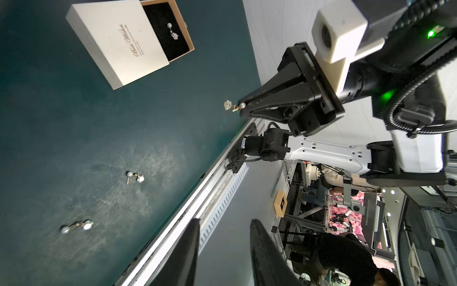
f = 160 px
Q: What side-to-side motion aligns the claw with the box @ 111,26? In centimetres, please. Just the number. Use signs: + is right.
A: -15.1
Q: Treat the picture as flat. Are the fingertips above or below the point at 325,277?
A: above
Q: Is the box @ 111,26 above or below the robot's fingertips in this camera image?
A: above
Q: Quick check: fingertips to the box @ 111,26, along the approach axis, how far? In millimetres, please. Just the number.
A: 189
